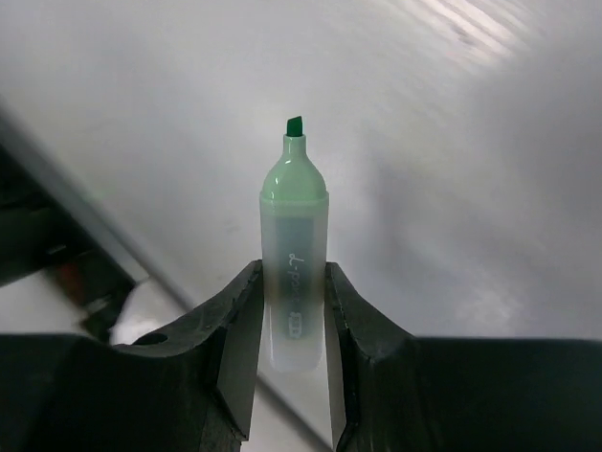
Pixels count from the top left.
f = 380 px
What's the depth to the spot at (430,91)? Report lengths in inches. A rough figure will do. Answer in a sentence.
The distance from the camera to the spot at (430,91) is 6 in.
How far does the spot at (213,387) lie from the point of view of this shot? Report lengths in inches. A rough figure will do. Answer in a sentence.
Measured from the camera, the spot at (213,387) is 3 in away.
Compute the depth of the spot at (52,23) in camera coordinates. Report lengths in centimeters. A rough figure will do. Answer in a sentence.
Measured from the camera, the spot at (52,23) is 26 cm away.
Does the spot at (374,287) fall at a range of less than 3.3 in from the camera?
No
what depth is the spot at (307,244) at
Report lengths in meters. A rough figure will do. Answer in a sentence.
The range from the camera to the spot at (307,244) is 0.13 m.
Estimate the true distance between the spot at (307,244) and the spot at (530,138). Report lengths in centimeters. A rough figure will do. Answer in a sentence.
The estimated distance from the spot at (530,138) to the spot at (307,244) is 10 cm.
